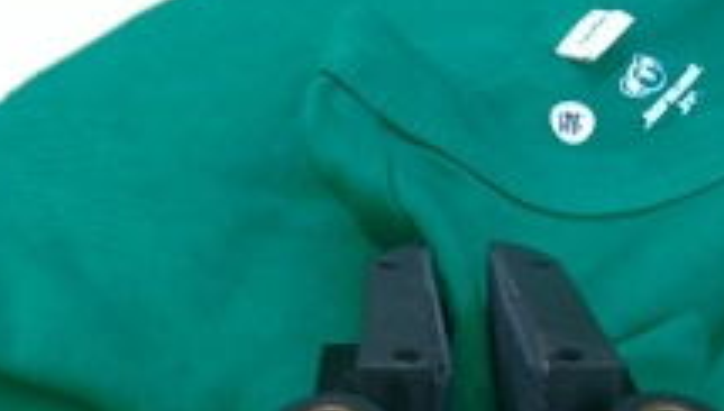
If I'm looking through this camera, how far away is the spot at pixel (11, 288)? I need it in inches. 4.9 inches or so.
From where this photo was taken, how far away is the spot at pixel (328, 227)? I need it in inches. About 5.7 inches.
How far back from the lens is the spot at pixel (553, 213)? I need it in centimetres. Close to 13.4 centimetres.
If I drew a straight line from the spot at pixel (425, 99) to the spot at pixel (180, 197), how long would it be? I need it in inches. It's about 2.1 inches.
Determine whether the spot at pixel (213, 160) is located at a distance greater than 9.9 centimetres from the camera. yep
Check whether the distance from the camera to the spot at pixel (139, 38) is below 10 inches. yep
